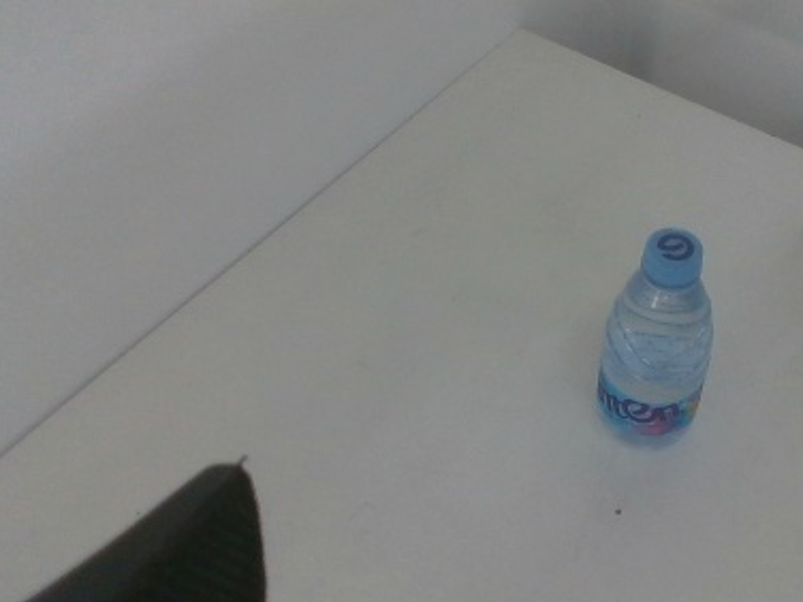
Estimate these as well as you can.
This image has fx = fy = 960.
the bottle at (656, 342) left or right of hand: Right.
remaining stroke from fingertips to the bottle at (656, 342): 389 mm.
